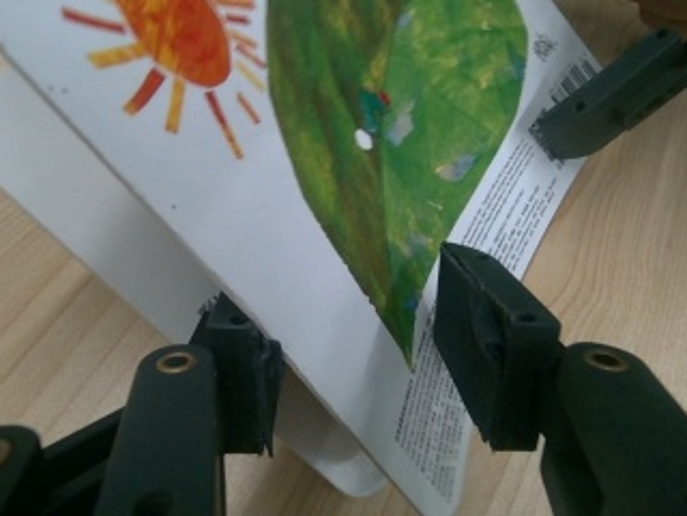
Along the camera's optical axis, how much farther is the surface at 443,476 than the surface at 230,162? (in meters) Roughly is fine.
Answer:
0.04 meters
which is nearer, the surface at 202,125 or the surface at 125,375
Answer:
the surface at 202,125
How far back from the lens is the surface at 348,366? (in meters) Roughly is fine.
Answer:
0.08 meters
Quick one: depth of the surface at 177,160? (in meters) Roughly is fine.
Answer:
0.07 meters
